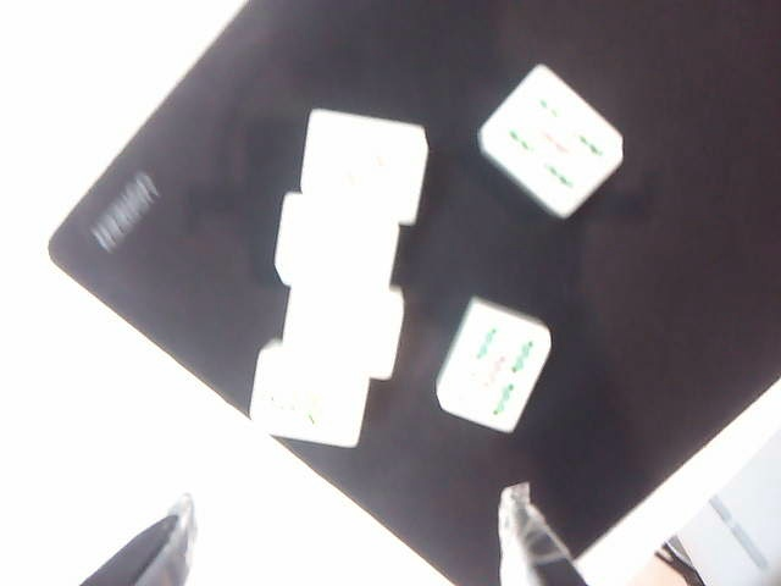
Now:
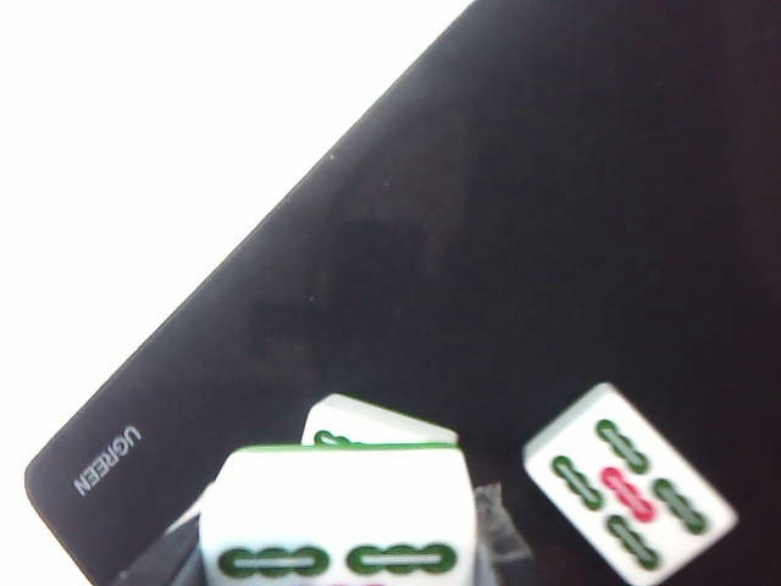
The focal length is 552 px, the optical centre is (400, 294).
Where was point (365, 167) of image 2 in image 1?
out of view
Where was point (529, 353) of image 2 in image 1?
[472, 68]
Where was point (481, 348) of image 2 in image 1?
[435, 69]
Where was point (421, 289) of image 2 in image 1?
[383, 26]
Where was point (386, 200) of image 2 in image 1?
out of view
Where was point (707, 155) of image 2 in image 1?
out of view
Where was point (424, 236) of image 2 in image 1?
out of view
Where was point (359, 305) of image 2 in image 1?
[332, 46]
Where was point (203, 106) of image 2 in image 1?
out of view
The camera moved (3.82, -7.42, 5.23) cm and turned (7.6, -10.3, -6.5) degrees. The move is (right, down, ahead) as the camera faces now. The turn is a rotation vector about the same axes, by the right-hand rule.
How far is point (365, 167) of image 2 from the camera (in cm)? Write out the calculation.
Same point in image 1: out of view, so can't triangulate
Estimated depth ≈ 18.6 cm
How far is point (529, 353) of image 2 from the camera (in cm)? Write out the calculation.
Same point in image 1: (472, 68)
Lens distortion: small
With the camera's turn undone = (472, 68) rotated by (-7.6, 10.3, 6.5) degrees = (592, 157)
Parallax in y = 157 − 353 = -196 px
Pixels from centre = 157 − 294 = -137 px
Depth = (focal length × move down − pixels from centre × move ahead) / parallax = (552 × (-7.42) − (-137) × 5.23) / (-196) = (-4095.84 − (-716.51)) / (-196) = -3379.33 / (-196) = 17.2 cm
